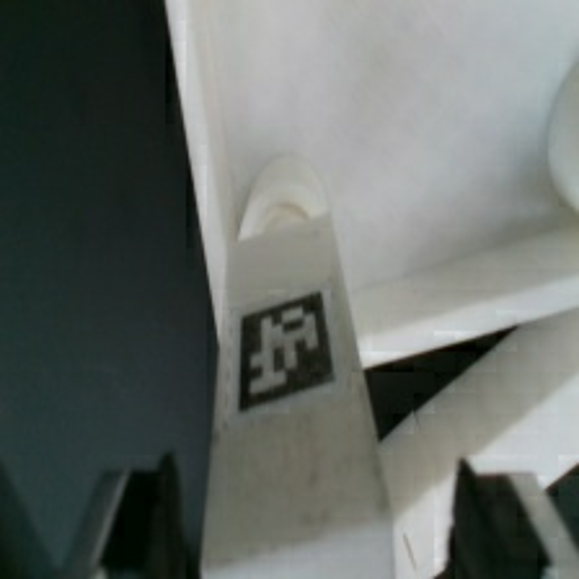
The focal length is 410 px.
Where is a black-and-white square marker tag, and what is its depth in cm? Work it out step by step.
Pixel: (285, 350)
Edges: (240, 364), (326, 336)
Size in the image = √((326 - 240)² + (364 - 336)²) = 90 px
Actual size ≈ 2.0 cm
Depth = focal length · actual size / size in the image = 410 · 2.0 / 90 = 9.1 cm
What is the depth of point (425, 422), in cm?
17.2
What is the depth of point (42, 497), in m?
0.190
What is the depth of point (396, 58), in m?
0.148
